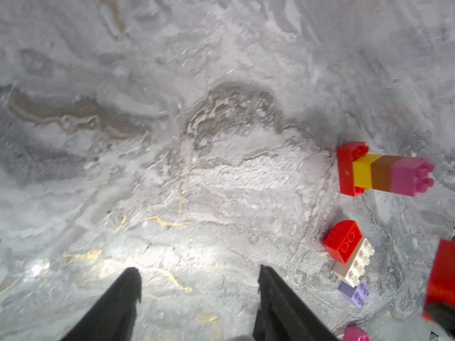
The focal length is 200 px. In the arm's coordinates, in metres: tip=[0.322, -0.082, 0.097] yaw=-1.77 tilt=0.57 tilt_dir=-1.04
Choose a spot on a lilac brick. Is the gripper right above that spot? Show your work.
Lilac brick: pixel (356, 294)
Going straight down, the gripper lands at: (157, 219)
Error right in the image ≈ 0.287 m
Error up in the image ≈ -0.146 m
Image right, in the arm's axes = (cos(yaw), sin(yaw)) = (cos(-1.77), sin(-1.77)) = (-0.198, -0.980)
Image up, in the arm's axes = (-sin(yaw), cos(yaw)) = (0.980, -0.198)
Move = error right * image right + error up * image up = 0.287 * (-0.198, -0.980) + (-0.146) * (0.980, -0.198) = (-0.200, -0.252) m
Goal = tip + move = (0.322, -0.082) + (-0.200, -0.252) = (0.122, -0.334) m
Length of the move = sqrt((-0.200)^2 + (-0.252)^2) = 0.322 m
Lined up (within 0.02 m)? 0.322 >= 0.02, so no
